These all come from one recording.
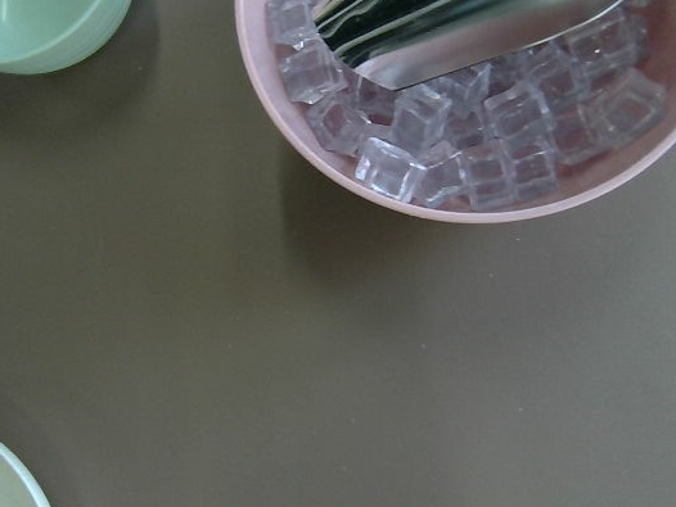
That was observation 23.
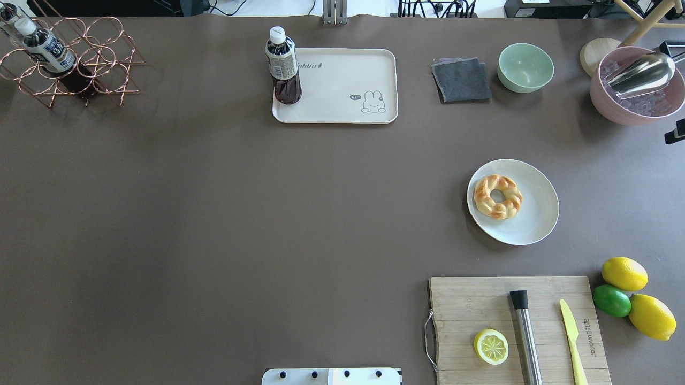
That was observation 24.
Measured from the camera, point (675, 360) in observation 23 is 11.6 in away.
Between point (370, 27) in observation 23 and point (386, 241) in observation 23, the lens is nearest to point (370, 27) in observation 23.
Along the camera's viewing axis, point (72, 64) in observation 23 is 13.9 in out.
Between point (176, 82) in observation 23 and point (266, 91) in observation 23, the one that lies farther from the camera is point (176, 82) in observation 23.
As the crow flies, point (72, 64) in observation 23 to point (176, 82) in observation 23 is 2.5 in.
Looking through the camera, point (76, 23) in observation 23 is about 12.5 in away.
